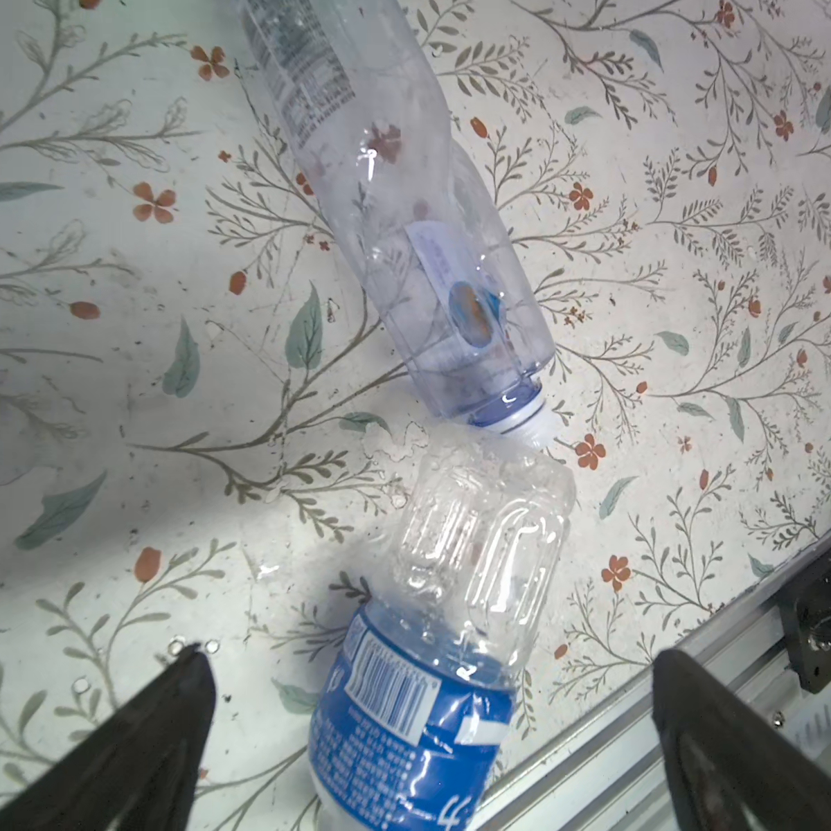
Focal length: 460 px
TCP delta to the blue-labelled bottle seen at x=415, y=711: 0.9 cm left / 5.5 cm down / 2.7 cm forward
